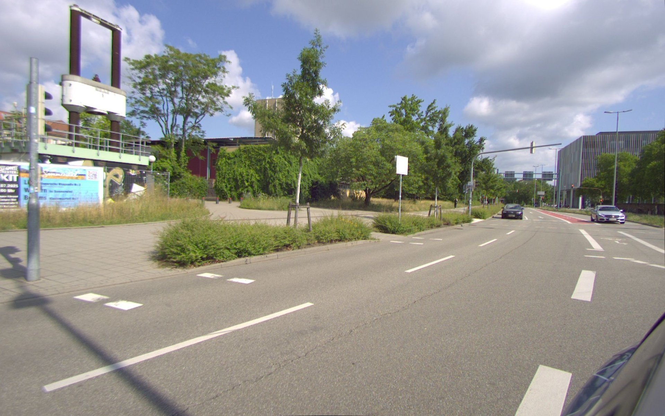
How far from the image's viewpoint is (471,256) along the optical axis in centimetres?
946

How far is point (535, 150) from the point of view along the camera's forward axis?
25562 mm

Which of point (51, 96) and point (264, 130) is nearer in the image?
point (51, 96)

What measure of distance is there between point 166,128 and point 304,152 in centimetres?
3680

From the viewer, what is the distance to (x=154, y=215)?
551 inches

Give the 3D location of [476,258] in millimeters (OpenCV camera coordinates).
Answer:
(3926, 1371, 9080)

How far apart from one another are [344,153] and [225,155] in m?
14.8

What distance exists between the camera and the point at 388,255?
30.3 feet

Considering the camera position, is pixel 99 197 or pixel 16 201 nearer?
pixel 16 201

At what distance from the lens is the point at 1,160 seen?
1385 centimetres

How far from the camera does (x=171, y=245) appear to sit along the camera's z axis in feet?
24.8

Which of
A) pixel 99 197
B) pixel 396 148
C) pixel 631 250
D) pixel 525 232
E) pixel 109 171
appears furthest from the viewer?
pixel 396 148

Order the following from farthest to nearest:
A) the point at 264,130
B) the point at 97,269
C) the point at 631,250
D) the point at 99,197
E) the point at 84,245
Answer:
the point at 99,197, the point at 631,250, the point at 264,130, the point at 84,245, the point at 97,269

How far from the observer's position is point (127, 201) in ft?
44.6

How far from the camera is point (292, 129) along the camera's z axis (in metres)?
9.55

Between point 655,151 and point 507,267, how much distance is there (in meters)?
79.7

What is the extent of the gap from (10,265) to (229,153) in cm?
3095

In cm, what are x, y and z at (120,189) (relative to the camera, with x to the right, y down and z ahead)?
(-951, -63, 1578)

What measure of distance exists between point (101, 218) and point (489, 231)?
1713cm

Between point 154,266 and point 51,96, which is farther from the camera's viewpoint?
point 154,266

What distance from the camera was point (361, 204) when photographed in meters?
32.3

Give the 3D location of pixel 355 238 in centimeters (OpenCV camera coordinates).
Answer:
(96, 115, 1205)

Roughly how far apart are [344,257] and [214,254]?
3144 millimetres
